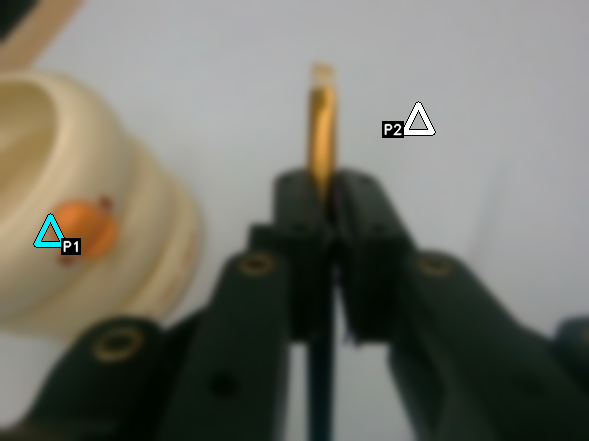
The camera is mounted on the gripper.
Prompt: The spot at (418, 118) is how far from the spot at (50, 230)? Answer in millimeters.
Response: about 185 millimetres

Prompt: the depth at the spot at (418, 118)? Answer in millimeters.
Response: about 222 millimetres

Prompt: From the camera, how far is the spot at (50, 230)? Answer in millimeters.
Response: about 127 millimetres

